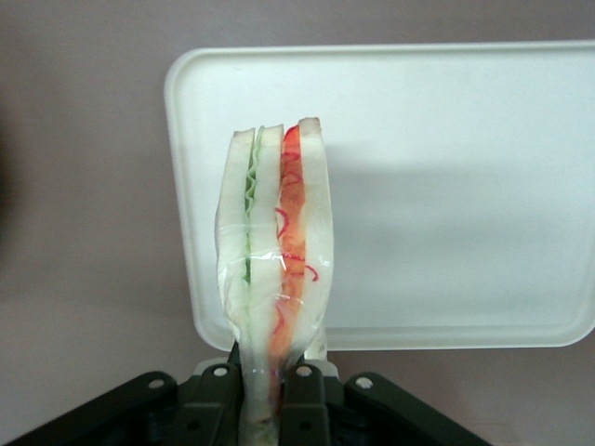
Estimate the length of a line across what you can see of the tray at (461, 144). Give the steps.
True size ≈ 27.1 cm
Edges: (379, 45), (385, 349)
Apparent size = √((385 − 379)² + (349 − 45)²) = 304 px
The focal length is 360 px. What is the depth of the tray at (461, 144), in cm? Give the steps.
Depth = focal length × true size / apparent size = 360 × 27.1 / 304 = 32.1 cm
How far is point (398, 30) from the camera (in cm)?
26.6
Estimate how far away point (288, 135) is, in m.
0.186
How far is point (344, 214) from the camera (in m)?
0.312
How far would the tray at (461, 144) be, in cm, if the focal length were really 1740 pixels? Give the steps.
Depth = focal length × true size / apparent size = 1740 × 27.1 / 304 = 155.1 cm
